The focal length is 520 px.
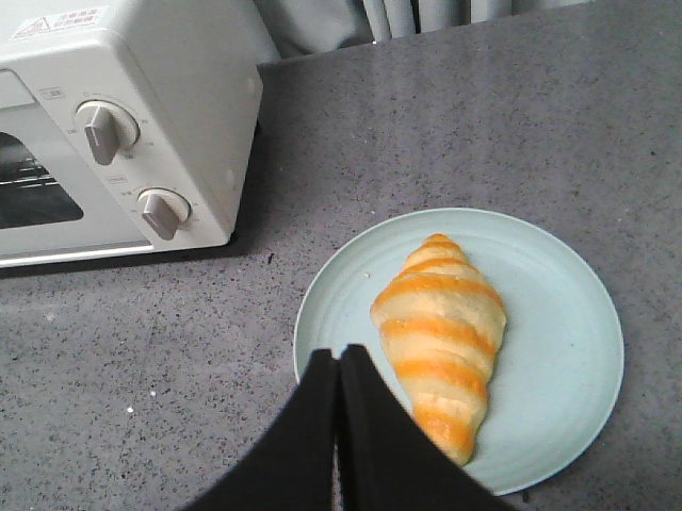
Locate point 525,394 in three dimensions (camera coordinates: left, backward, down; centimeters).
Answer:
(-11.0, -32.0, 9.1)

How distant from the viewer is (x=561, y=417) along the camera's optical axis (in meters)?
0.30

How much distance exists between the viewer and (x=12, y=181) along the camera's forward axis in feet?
1.28

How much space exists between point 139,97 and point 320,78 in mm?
312

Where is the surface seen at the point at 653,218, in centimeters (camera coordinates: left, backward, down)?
(-22.3, -38.1, -1.9)

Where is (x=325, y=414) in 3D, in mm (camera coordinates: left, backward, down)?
(3, -84, 27)

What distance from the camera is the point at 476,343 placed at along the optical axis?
1.015 feet

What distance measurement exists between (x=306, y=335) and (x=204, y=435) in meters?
0.09

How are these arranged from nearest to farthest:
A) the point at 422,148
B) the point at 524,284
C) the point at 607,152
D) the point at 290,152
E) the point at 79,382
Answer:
the point at 524,284
the point at 79,382
the point at 607,152
the point at 422,148
the point at 290,152

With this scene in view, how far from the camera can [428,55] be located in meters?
0.57

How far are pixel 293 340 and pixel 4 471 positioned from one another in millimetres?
216

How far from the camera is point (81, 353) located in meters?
0.41

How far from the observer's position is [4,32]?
1.032ft

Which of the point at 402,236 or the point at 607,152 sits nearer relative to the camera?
the point at 402,236

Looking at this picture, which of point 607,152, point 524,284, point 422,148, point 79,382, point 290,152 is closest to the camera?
point 524,284

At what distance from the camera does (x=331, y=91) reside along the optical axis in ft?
1.85

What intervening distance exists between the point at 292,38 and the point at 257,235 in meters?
0.32

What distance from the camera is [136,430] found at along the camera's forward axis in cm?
36.1

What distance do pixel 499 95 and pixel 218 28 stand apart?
0.864ft

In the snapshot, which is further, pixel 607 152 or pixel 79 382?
pixel 607 152

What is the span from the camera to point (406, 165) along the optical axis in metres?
0.47

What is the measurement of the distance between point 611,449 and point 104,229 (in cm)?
37.8
